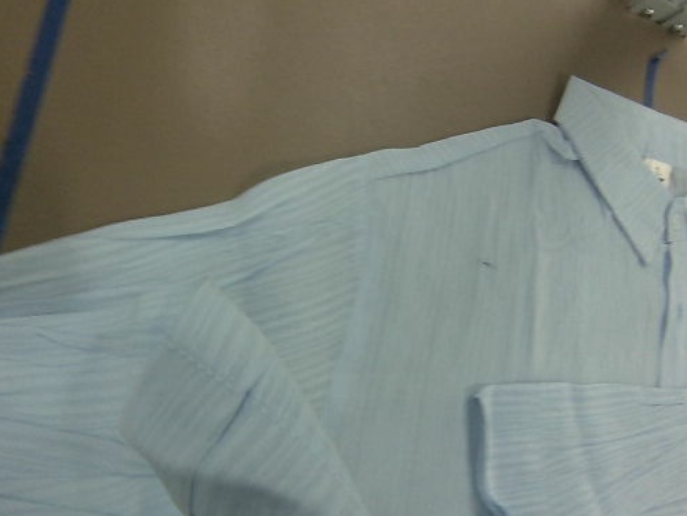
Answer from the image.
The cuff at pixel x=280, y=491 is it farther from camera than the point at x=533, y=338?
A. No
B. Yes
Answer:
A.
